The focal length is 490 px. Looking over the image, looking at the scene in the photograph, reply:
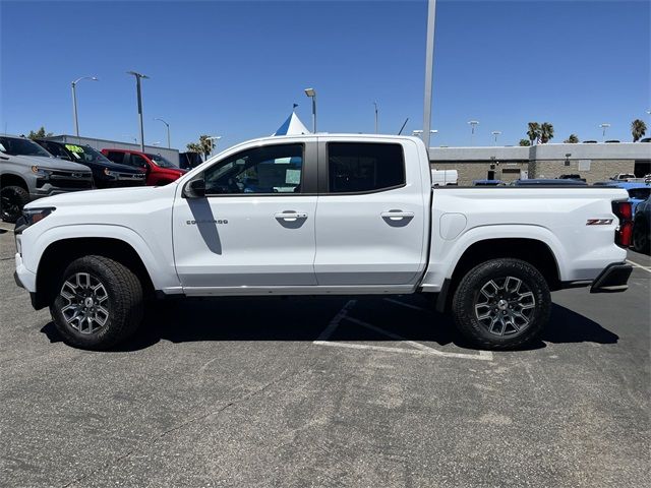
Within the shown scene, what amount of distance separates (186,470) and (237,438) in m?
0.39

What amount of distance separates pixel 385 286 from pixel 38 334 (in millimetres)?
3519

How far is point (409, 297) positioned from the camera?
6.59 meters

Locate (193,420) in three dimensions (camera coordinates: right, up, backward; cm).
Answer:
(-88, -118, -327)

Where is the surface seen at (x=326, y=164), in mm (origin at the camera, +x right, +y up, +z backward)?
(5, 729, -4449)

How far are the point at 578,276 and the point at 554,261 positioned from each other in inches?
9.5

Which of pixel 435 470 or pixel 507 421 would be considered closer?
pixel 435 470

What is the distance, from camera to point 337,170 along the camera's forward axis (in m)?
4.46

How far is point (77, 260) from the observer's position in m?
4.41

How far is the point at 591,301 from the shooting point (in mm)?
6590

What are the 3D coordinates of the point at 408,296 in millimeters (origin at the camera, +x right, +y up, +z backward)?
(1127, -712, -6621)

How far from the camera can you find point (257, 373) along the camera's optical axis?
4.02 m

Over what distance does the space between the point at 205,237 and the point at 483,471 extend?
288 cm

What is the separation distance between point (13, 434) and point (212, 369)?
1451 millimetres

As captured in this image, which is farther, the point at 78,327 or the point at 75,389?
the point at 78,327

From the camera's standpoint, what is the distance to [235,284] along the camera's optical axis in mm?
4434

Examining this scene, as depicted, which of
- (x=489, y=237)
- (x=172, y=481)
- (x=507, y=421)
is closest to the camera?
(x=172, y=481)

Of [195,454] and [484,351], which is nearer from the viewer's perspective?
[195,454]

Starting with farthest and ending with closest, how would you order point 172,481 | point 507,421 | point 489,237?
point 489,237 → point 507,421 → point 172,481

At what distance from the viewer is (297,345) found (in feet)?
15.3

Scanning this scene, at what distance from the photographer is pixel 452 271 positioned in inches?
175

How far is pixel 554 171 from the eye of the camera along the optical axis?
45.2 meters

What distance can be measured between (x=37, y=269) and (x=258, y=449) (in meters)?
2.83
